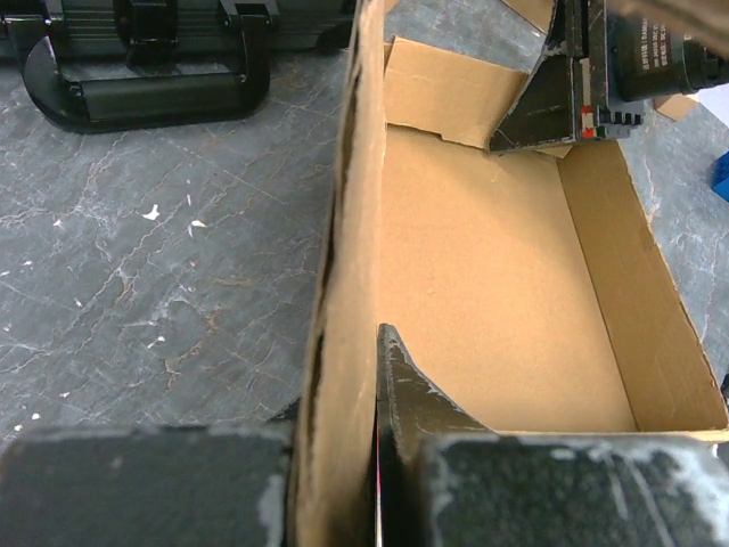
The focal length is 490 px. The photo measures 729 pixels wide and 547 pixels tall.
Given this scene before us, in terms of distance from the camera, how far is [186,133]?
0.316 metres

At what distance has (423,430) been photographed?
0.246 ft

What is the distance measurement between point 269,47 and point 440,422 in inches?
13.28

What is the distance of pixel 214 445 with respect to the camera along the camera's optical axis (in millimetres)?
34

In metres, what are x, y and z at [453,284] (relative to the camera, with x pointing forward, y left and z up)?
(0.324, -0.059, -0.007)

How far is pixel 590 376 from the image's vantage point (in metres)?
0.323

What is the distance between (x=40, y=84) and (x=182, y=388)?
180mm

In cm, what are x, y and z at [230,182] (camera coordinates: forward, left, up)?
(31.0, 8.3, 5.6)

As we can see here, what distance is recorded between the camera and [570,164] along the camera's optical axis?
15.77 inches

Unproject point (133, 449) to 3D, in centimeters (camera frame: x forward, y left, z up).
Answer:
(3.3, 1.5, -1.2)

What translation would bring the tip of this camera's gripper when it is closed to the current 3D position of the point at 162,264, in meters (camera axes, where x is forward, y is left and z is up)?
(0.121, 0.112, 0.024)

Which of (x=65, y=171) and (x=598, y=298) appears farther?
(x=598, y=298)

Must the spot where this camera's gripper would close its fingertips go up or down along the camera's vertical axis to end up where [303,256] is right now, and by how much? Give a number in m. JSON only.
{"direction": "up", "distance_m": 0.029}

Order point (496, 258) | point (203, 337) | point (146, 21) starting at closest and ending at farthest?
point (203, 337) → point (146, 21) → point (496, 258)

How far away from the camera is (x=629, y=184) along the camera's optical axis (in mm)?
345

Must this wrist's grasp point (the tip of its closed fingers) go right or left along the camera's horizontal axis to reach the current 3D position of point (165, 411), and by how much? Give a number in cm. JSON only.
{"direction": "left", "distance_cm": 9.8}

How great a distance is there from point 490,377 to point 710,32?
0.227 meters

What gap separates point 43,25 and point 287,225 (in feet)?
0.529

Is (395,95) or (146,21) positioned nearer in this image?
(146,21)

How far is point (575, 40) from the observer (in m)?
0.305

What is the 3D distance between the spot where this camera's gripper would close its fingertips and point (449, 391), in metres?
0.154

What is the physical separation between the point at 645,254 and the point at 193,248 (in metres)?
0.290

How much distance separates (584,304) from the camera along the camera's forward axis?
13.91 inches

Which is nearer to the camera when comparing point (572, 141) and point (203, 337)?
point (203, 337)

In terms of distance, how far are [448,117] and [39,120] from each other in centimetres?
26.5

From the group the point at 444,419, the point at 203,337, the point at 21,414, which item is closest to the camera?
the point at 444,419

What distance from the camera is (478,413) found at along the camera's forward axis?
28.6cm
